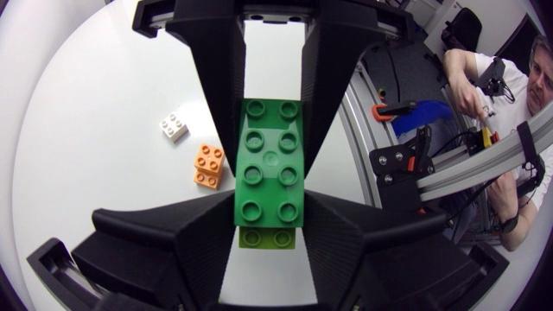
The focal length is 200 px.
<question>If the box drawn around the small white brick located at (x=174, y=128) is expanded until it covers the green brick located at (x=270, y=161) too, which vertical edge of the box stays where it was, the right or left one?</question>
<answer>Left</answer>
<question>Suppose the green brick located at (x=270, y=161) and the small white brick located at (x=174, y=128) traded spots. Would the green brick located at (x=270, y=161) then be nearer the camera than the small white brick located at (x=174, y=128)?</question>
<answer>No</answer>
<question>Which direction, right or left, must x grow across the image so that the small white brick located at (x=174, y=128) gets a larger x than the green brick located at (x=270, y=161)?</question>
<answer>Left</answer>
